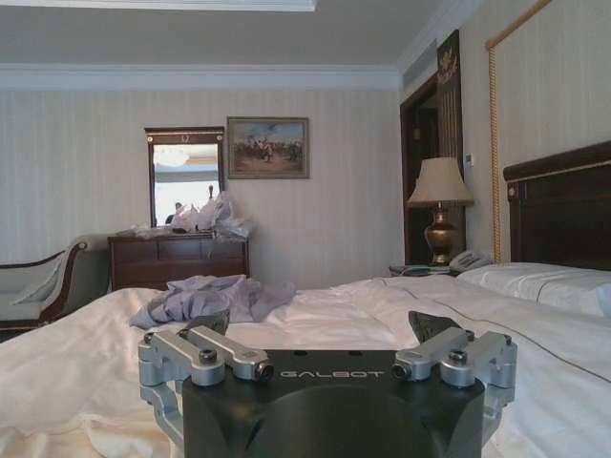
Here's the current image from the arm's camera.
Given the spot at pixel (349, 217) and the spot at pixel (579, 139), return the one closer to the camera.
spot at pixel (579, 139)
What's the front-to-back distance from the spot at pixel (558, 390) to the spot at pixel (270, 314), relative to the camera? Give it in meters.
0.74
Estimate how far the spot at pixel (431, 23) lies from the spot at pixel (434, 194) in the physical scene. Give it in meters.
1.55
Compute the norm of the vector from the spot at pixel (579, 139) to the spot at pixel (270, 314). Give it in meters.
1.56
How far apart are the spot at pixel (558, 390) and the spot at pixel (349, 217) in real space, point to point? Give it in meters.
3.31
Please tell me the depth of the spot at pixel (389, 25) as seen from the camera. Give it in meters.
3.03
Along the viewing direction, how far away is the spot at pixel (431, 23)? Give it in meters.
2.98
